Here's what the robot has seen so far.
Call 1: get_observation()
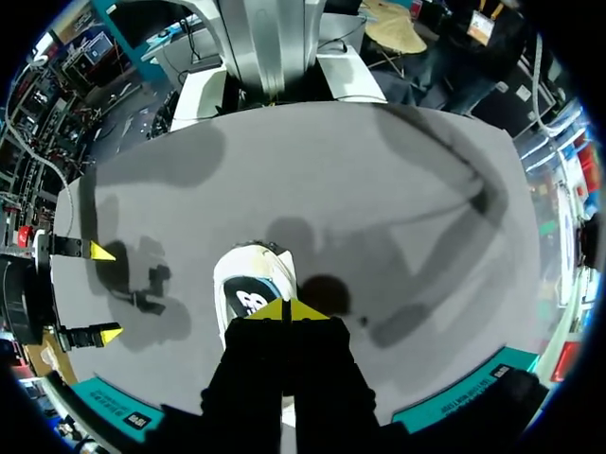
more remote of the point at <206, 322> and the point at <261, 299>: The point at <206, 322>.
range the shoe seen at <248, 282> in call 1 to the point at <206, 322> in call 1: 16 cm.
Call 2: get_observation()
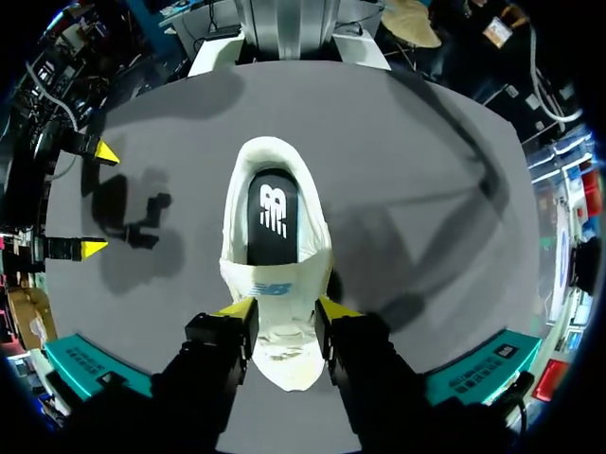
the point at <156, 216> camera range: 26 cm.
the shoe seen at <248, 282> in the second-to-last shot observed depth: 18 cm.
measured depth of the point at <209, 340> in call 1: 26 cm.
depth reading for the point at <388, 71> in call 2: 30 cm.
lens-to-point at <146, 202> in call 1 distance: 30 cm.
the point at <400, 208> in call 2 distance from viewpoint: 27 cm.
